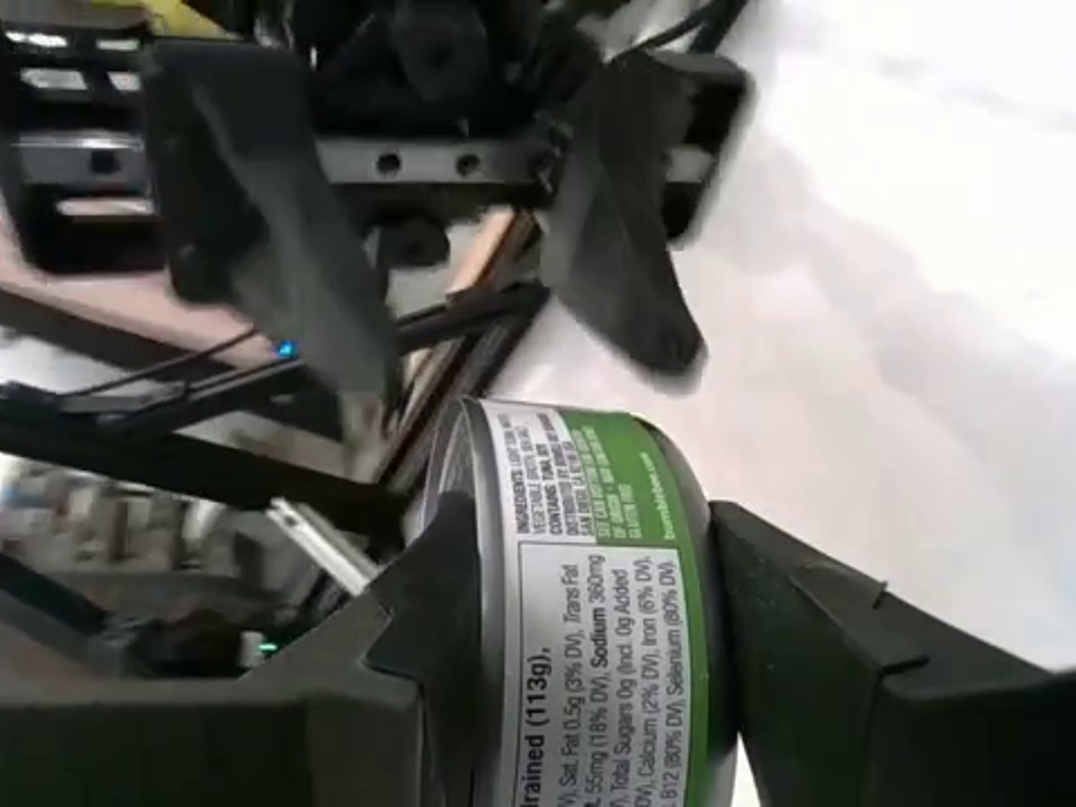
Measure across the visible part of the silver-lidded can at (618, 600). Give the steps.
Physical span ≈ 3.1 cm
Opposite edges: (482, 614), (720, 590)
Span in the image = √((720 - 482)² + (614 - 590)²) = 239 px
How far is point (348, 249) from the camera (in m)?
0.120
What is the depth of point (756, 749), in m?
0.089
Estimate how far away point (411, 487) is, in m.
0.607
